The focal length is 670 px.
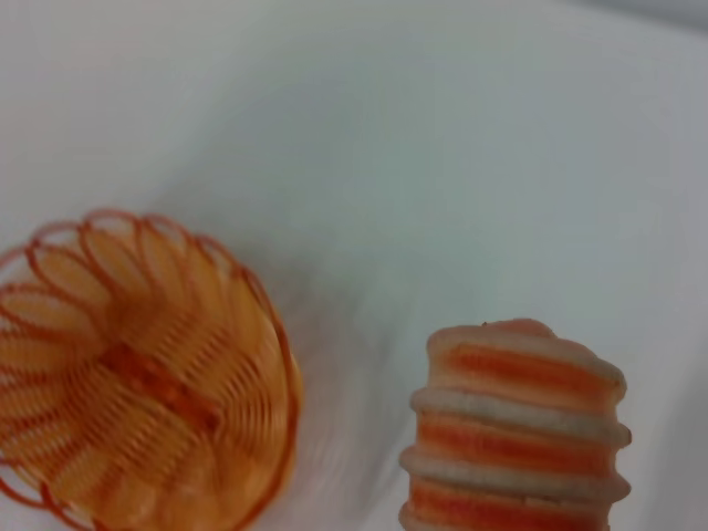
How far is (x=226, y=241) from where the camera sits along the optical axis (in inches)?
14.57

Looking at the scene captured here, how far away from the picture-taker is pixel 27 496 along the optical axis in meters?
0.341

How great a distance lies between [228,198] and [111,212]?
7.4cm

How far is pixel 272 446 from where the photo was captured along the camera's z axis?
0.313 meters

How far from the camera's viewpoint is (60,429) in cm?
33.4

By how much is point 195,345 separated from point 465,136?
0.583 ft

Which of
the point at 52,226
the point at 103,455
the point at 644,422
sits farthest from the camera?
the point at 52,226

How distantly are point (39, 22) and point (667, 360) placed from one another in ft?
1.507

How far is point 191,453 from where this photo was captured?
318 millimetres

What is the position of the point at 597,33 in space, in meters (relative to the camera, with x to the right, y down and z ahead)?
(0.126, -0.124, 0.360)

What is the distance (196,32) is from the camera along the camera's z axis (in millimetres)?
436

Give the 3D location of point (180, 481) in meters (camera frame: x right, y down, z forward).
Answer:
(-0.084, 0.100, 0.314)

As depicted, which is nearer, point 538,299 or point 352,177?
point 538,299

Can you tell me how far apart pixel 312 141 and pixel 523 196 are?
124 millimetres

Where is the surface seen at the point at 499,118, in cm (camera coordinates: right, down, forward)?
(7.3, -7.9, 35.5)

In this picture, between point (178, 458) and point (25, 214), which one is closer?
point (178, 458)

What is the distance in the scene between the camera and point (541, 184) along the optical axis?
335 mm

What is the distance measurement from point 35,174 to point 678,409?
384 mm

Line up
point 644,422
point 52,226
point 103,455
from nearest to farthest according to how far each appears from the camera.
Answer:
point 644,422 → point 103,455 → point 52,226

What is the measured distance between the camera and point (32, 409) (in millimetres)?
337

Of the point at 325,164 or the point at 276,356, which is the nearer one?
the point at 276,356

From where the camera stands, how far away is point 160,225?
0.368m

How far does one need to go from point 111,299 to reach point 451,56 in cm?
23.0
